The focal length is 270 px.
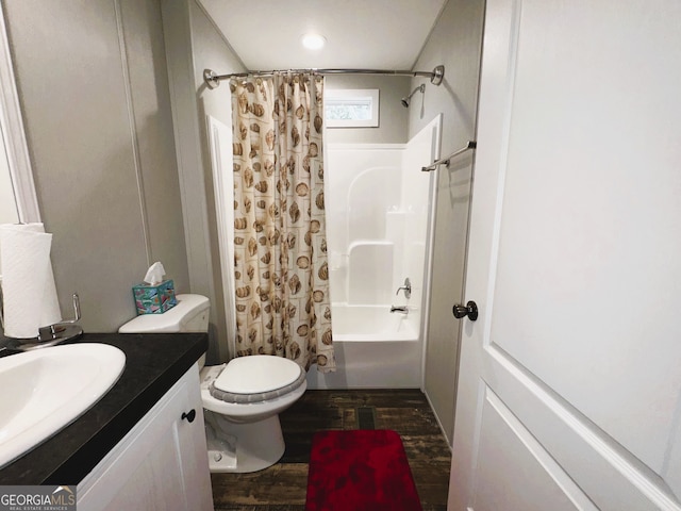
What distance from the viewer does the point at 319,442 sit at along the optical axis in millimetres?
1542

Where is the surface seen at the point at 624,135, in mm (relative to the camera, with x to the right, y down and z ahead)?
(459, -194, 430)

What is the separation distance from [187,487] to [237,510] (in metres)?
0.64

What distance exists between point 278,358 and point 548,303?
1.34 m

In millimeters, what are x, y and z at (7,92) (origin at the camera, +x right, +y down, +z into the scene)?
(-870, -428, 695)

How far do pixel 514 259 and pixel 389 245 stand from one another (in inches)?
72.3

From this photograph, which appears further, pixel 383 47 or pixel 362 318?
pixel 362 318

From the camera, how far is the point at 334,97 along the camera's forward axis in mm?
2373

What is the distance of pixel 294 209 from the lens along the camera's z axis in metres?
1.62

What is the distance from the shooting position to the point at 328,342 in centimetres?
177

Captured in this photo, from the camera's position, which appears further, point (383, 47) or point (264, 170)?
point (383, 47)

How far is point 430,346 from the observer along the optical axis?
1.82m

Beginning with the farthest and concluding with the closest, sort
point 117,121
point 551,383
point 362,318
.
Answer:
point 362,318 > point 117,121 > point 551,383

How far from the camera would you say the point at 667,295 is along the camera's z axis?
38 cm

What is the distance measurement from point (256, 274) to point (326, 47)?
1671 mm

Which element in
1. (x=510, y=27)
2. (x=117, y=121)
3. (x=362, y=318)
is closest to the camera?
(x=510, y=27)

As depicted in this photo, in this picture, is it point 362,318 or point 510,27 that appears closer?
point 510,27

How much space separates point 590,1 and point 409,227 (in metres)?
1.84

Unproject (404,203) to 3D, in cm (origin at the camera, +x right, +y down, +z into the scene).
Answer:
(59, -47, 242)

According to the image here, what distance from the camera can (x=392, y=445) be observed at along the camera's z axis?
4.98 ft

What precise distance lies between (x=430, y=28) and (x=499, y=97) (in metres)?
1.40

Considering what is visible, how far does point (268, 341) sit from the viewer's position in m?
1.75

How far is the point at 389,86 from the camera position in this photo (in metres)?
2.36
